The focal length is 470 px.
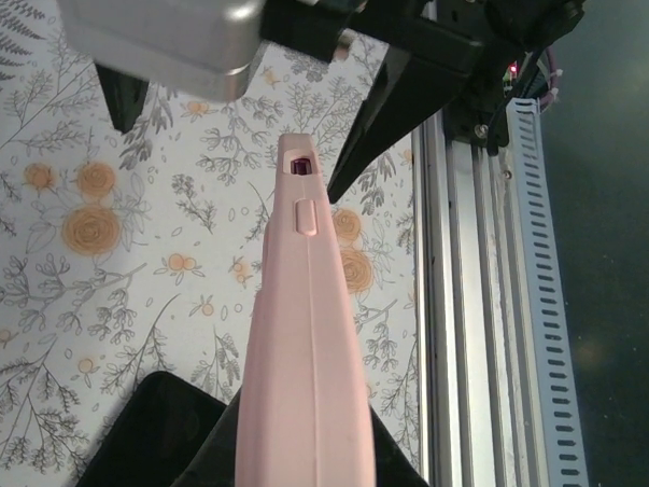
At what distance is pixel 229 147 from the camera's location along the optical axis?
0.387 metres

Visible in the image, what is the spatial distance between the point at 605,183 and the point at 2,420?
590 mm

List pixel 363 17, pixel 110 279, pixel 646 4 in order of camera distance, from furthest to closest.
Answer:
pixel 646 4
pixel 110 279
pixel 363 17

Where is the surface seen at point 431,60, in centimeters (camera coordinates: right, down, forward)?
(3.3, -5.6, 14.6)

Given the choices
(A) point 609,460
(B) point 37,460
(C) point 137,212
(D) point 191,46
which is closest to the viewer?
(D) point 191,46

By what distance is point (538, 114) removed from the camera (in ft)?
1.729

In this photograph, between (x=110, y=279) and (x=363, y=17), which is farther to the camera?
(x=110, y=279)

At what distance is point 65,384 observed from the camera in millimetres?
291

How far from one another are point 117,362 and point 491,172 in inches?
14.95

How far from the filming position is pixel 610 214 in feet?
1.681

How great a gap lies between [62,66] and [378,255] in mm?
302

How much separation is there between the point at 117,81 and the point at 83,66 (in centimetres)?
24.0

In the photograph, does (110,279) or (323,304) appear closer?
(323,304)

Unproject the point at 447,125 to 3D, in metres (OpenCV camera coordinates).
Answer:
(0.121, -0.117, 0.470)

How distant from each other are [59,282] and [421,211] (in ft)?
0.999

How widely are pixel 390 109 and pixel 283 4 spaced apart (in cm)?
8.0

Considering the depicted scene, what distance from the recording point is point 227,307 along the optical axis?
0.344 meters

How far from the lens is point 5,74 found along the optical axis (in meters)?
0.339

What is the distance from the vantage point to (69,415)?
28.6 centimetres

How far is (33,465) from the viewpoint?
10.67 inches

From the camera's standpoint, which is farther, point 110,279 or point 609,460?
point 609,460

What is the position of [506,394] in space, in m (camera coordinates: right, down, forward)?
(0.151, 0.126, 0.400)

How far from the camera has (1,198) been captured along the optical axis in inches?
12.25
